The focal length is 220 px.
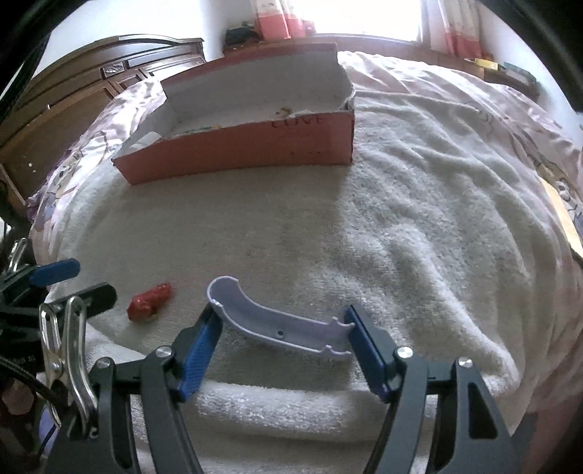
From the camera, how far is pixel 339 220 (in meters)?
0.152

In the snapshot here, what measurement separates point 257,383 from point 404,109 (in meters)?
0.335

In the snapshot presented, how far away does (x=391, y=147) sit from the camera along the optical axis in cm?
18.7

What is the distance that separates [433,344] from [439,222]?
0.090 metres

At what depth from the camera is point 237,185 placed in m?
0.191

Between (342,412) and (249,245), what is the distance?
4.67 inches

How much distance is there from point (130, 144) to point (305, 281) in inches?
11.40

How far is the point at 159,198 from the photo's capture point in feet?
0.682

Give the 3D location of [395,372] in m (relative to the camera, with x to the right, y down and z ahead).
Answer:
(0.041, 0.044, 0.064)

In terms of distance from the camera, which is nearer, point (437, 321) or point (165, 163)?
point (437, 321)

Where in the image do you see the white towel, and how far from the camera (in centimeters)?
(400, 225), 14.1 centimeters

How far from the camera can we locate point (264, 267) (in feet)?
0.471

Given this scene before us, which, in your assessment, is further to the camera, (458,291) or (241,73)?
(241,73)

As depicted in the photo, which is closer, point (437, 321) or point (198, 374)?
point (198, 374)

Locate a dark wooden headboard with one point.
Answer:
(73, 95)

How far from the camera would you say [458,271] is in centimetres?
11.5

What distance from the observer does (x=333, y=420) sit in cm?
7.8

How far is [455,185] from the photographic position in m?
0.145

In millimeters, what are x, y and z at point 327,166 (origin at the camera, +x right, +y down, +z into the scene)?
(40, -73, 185)
